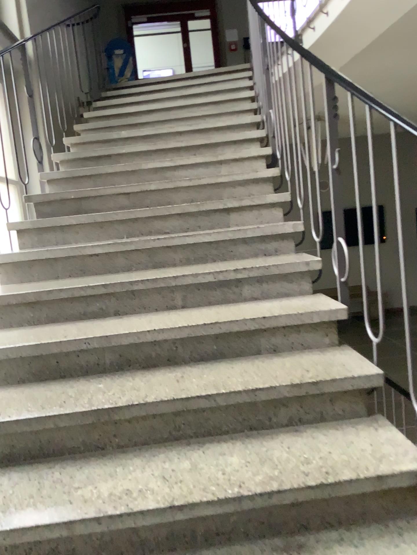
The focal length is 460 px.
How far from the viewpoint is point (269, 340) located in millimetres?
1792

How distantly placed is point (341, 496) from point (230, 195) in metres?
1.91

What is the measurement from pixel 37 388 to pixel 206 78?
4.11 meters

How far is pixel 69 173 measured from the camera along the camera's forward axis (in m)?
3.15

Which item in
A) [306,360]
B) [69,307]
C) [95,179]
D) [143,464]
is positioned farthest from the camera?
[95,179]

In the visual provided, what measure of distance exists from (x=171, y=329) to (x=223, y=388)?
1.15 ft

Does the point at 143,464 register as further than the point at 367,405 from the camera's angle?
No

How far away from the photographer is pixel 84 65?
14.6 feet

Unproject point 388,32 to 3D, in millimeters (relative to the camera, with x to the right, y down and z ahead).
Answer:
(1399, -1847, 3543)

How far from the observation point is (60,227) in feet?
8.69

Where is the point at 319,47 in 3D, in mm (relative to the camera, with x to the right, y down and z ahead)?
(966, -1937, 3967)

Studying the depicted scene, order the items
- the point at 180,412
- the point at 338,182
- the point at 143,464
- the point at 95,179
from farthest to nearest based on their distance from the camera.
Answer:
the point at 95,179
the point at 338,182
the point at 180,412
the point at 143,464

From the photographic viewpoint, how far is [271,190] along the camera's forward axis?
2.81 m

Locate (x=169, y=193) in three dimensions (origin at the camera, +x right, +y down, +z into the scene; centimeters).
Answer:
(-24, -49, 288)

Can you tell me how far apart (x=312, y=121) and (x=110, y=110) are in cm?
290

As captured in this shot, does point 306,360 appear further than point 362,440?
Yes

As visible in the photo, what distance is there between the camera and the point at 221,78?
4.79 meters

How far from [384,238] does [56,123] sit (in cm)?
292

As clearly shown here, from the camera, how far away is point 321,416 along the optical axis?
60.1 inches

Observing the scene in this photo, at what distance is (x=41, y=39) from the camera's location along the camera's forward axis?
3410mm

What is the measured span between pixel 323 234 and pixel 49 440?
1.37 m

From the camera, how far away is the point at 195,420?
4.87ft

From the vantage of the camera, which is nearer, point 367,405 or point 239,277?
point 367,405
